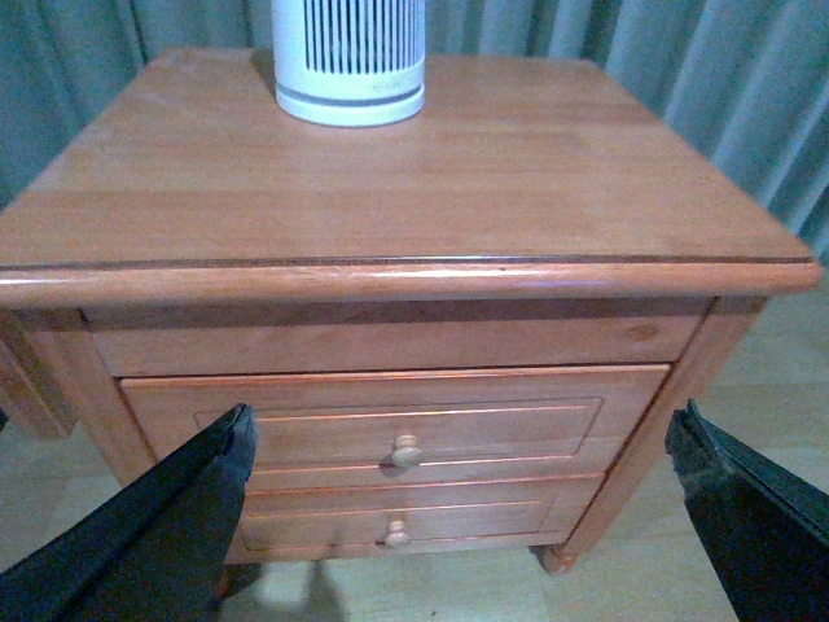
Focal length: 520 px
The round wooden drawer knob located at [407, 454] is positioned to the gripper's left.
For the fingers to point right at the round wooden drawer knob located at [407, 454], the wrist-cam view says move down.
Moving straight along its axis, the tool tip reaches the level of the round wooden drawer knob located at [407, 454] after 202mm.
